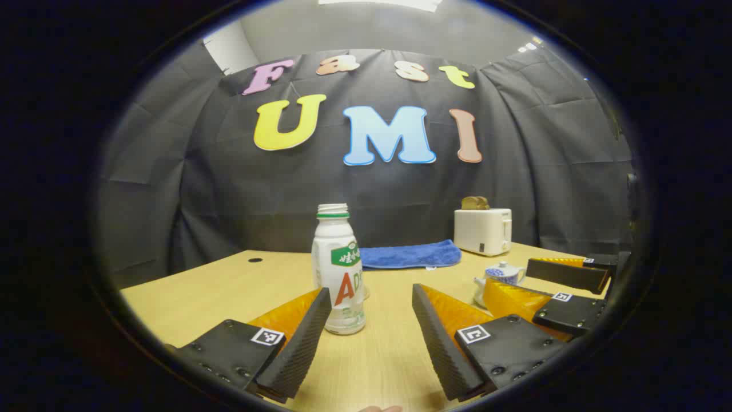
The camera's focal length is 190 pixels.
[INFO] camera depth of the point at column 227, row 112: 67.6cm
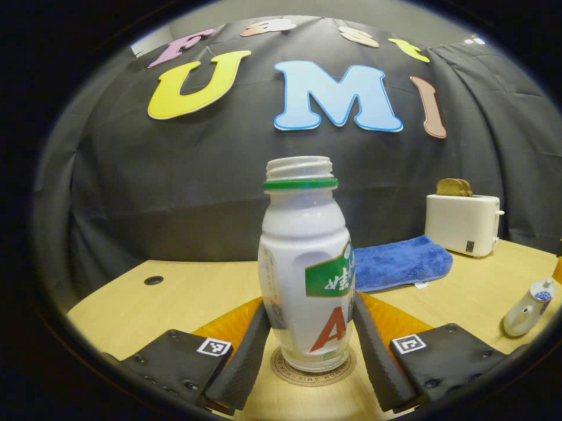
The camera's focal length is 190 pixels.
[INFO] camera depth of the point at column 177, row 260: 49.6cm
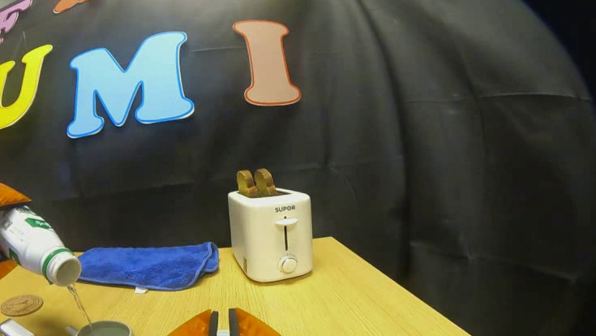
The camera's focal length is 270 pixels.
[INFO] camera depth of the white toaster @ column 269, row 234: 41.1cm
